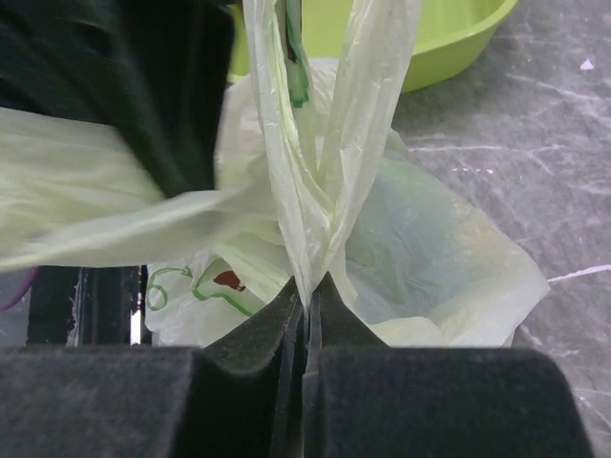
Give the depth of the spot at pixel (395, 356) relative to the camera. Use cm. 3.3 cm
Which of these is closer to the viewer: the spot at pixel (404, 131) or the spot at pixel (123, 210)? the spot at pixel (123, 210)
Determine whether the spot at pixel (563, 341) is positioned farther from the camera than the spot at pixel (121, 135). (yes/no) yes
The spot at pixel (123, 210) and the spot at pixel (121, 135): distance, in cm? 2.2 cm
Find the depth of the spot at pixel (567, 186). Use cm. 32.6 cm
